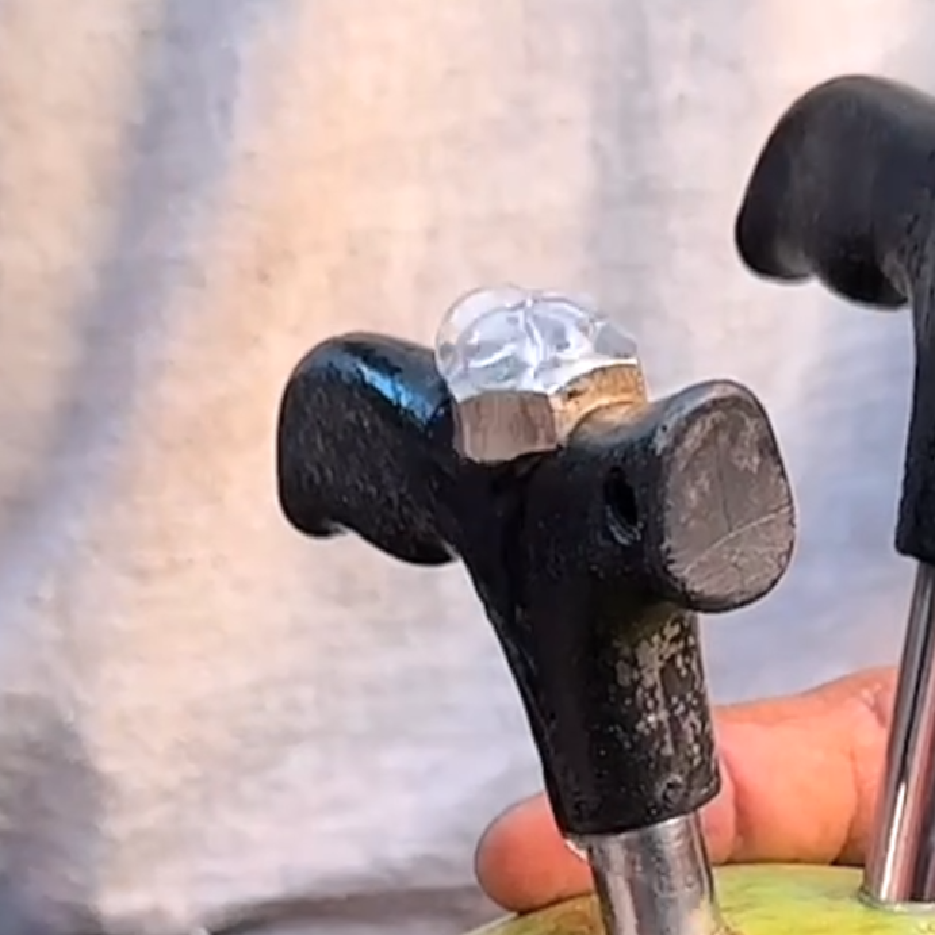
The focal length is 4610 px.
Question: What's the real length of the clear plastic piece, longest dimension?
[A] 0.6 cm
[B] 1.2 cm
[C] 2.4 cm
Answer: C

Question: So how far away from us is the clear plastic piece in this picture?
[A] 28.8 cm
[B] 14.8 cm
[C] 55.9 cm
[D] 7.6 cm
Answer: C

